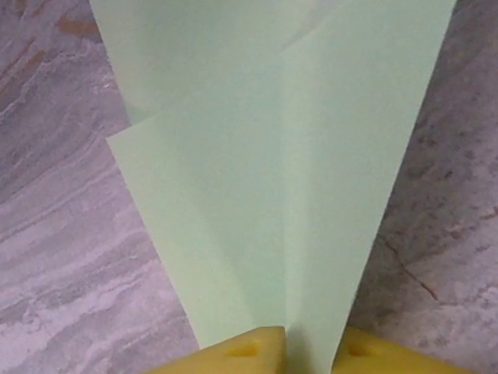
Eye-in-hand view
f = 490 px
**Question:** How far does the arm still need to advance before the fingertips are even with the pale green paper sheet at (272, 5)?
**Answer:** 3.1cm.

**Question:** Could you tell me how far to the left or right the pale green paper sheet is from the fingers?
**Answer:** 0.6cm to the left.

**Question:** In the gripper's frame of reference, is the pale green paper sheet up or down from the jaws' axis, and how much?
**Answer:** 5.9cm up.

